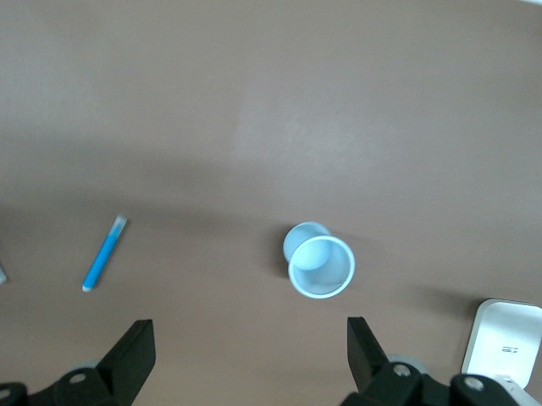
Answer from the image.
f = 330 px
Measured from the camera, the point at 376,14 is 48.6cm away.
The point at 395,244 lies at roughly 54.4cm from the camera.
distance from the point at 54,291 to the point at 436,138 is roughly 66.2cm
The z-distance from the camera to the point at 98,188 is 50.4cm.
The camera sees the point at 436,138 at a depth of 52.0cm.
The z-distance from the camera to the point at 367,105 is 50.6cm.
